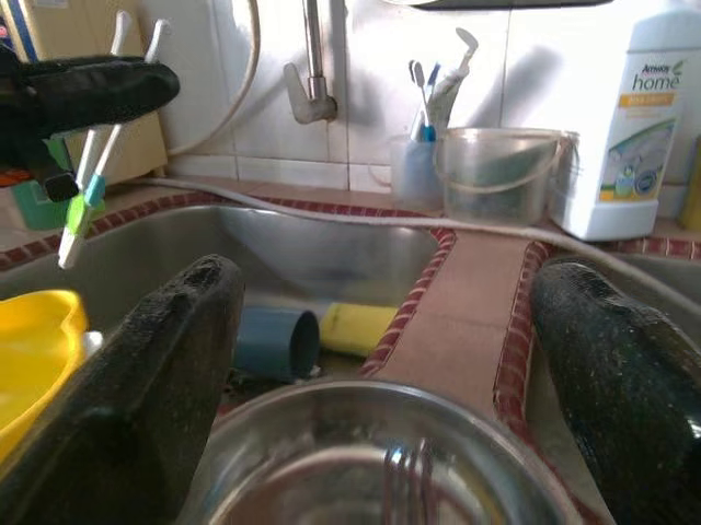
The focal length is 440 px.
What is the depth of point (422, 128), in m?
0.462
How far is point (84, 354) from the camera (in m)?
0.185
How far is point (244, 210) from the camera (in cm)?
58.1
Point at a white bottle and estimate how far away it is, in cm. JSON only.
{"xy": [607, 201], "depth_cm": 38.6}
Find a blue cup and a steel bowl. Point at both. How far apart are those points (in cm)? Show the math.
Blue cup: pixel (278, 345), depth ~ 44.4 cm
Steel bowl: pixel (336, 453), depth ~ 19.0 cm
Gap across the image ~ 6.6 cm
Depth gap = 44.4 - 19.0 = 25.4 cm
Straight-line distance = sqrt(gap across the image**2 + depth gap**2) = sqrt(6.6**2 + 25.4**2) = 26.2 cm
